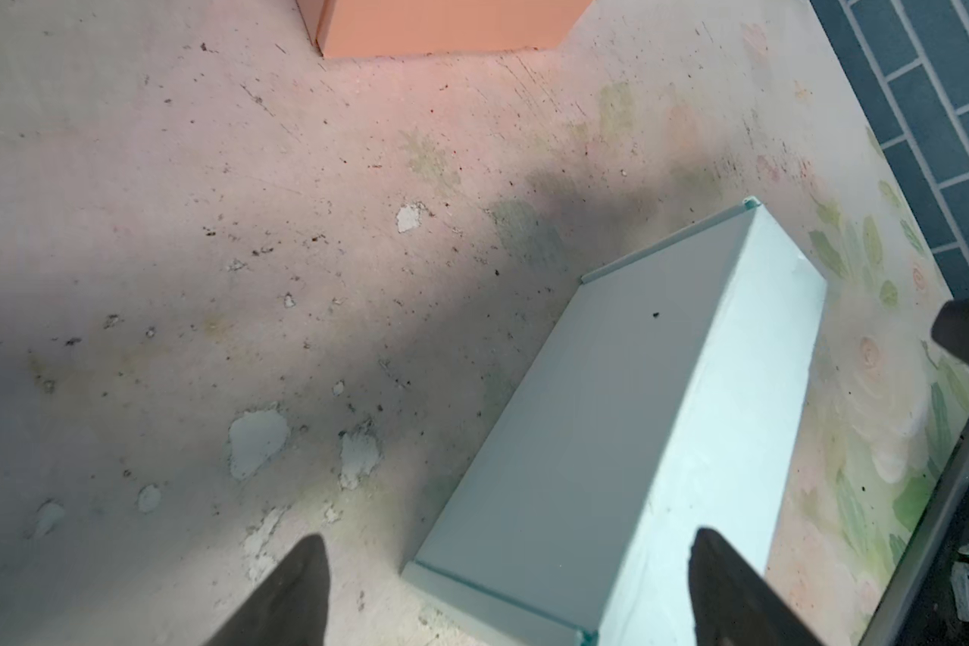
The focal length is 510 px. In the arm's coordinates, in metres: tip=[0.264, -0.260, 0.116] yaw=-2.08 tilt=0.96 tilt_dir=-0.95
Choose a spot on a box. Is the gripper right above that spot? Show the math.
Box: at (624, 433)
Going straight down, the gripper lands at: (336, 519)
Gap right in the picture: about 0.055 m
Gap up in the picture: about 0.024 m
Picture right, in the arm's axes = (cos(yaw), sin(yaw)) = (cos(-2.08), sin(-2.08)) = (-0.487, -0.873)
Picture up, in the arm's axes = (-sin(yaw), cos(yaw)) = (0.873, -0.487)
Move = gap right * picture right + gap up * picture up = 0.055 * (-0.487, -0.873) + 0.024 * (0.873, -0.487) = (-0.006, -0.060) m
Goal = tip + move = (0.264, -0.260) + (-0.006, -0.060) = (0.258, -0.320) m
Distance to move = sqrt((-0.006)^2 + (-0.060)^2) = 0.060 m
Lined up (within 0.02 m)? 0.060 >= 0.02, so no
